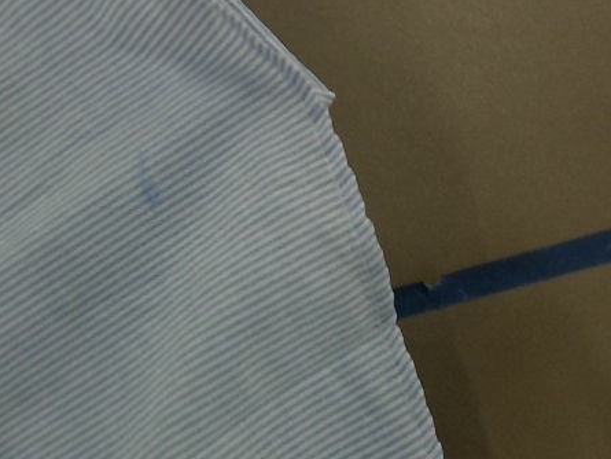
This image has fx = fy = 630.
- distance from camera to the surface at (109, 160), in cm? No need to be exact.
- That's 20 centimeters.
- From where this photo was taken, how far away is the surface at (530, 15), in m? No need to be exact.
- That's 0.21 meters.
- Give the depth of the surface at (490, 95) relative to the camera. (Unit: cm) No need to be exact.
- Roughly 21 centimeters from the viewpoint.
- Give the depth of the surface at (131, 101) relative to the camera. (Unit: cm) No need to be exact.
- 21 centimeters or so.
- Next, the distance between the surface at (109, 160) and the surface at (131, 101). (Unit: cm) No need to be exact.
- roughly 2 centimeters
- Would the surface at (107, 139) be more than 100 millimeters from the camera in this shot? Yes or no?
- yes
